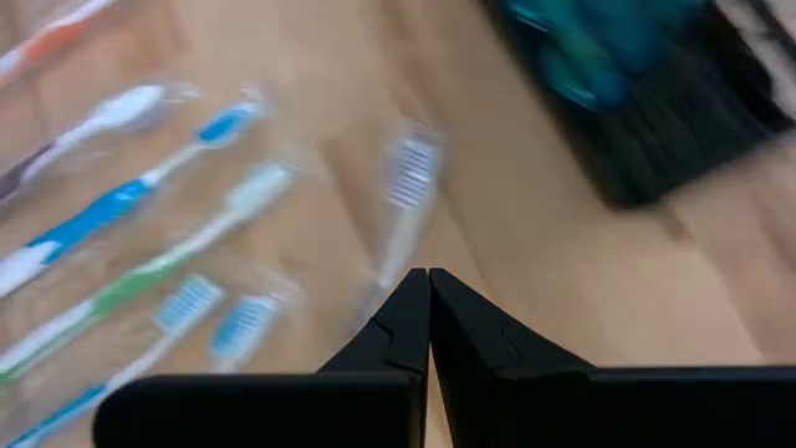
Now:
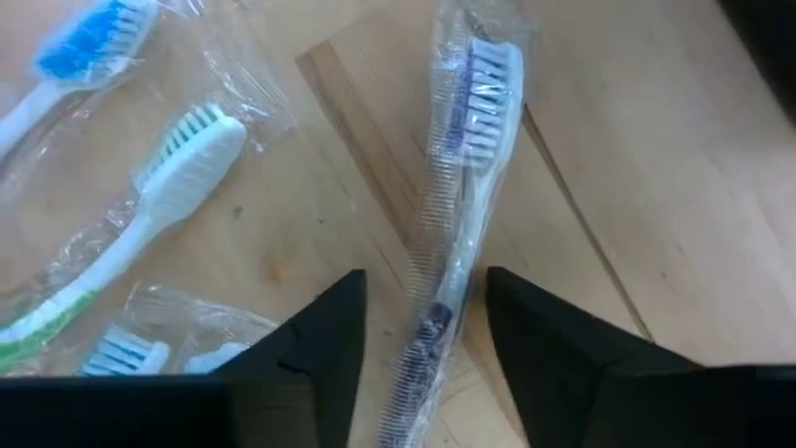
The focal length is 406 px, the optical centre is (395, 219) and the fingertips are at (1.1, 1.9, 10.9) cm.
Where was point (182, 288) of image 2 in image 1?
[241, 258]
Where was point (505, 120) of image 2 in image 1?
[426, 186]
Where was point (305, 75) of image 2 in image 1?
[322, 156]
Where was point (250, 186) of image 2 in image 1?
[288, 207]
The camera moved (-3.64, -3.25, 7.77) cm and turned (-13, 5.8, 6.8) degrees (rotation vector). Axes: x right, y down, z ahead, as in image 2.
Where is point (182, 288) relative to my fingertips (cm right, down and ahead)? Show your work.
Match in image 1: (241, 258)
Lens distortion: small
Corrected for the turn = (241, 258) rotated by (13, -5.8, -6.8) degrees = (193, 187)
Shift in y = 187 - 288 = -101 px
Pixels from centre = 187 - 219 = -32 px
Depth = (focal length × move down - pixels from centre × move ahead) / shift = (406 × (-3.25) - (-32) × 7.77) / (-101) = (-1319.5 - (-248.64)) / (-101) = -1070.86 / (-101) = 10.6 cm
Right of the camera = (x - centre x) × depth / focal length = (182 - 395) × 10.6 / 406 = -5.6 cm
Down from the camera = (y - centre y) × depth / focal length = (288 - 219) × 10.6 / 406 = 1.8 cm
Offset = (right, down, depth) - fingertips = (-5.6, 1.8, 10.6) - (1.1, 1.9, 10.9) = (-6.7, -0.1, -0.3) cm
Is that point where the fingertips would close? no
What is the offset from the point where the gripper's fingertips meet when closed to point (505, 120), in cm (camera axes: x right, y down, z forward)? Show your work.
Match in image 1: (426, 186)
Lens distortion: small
Corrected for the turn = (426, 186) rotated by (13, -5.8, -6.8) degrees = (375, 89)
Shift in x = 375 - 505 = -130 px
Pixels from centre = 375 - 395 = -20 px
Depth = (focal length × move right - pixels from centre × move ahead) / shift = (406 × (-3.64) - (-20) × 7.77) / (-130) = (-1477.84 - (-155.4)) / (-130) = -1322.44 / (-130) = 10.2 cm
Right of the camera = (x - centre x) × depth / focal length = (505 - 395) × 10.2 / 406 = 2.8 cm
Down from the camera = (y - centre y) × depth / focal length = (120 - 219) × 10.2 / 406 = -2.5 cm
Offset = (right, down, depth) - fingertips = (2.8, -2.5, 10.2) - (1.1, 1.9, 10.9) = (1.7, -4.4, -0.7) cm
Is that point where the fingertips would close? no
